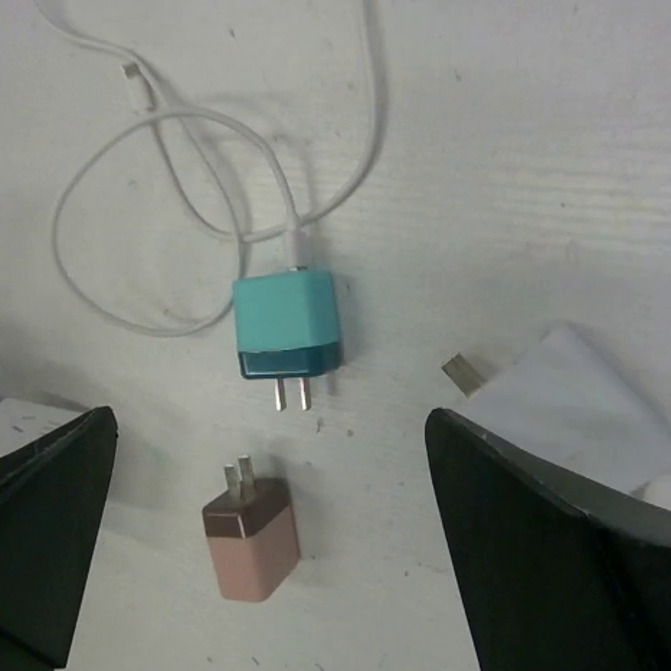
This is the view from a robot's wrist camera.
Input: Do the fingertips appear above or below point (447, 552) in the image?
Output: above
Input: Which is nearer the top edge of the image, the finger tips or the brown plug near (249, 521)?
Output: the finger tips
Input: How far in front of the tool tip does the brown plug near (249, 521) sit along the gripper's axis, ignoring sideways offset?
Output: ~0.020 metres
